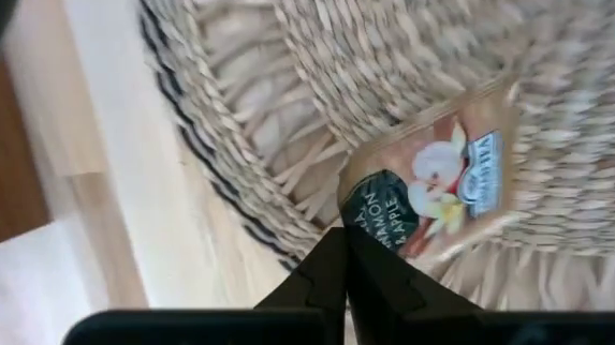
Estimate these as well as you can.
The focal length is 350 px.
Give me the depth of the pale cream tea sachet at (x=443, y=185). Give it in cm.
Approx. 11.5 cm
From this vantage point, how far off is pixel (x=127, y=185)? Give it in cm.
Approx. 17.1 cm
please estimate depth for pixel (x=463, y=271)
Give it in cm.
Approx. 13.9 cm
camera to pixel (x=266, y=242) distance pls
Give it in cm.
Approx. 16.0 cm
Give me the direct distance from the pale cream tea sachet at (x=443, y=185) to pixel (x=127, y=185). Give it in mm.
Approx. 145 mm
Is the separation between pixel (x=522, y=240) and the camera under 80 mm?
No
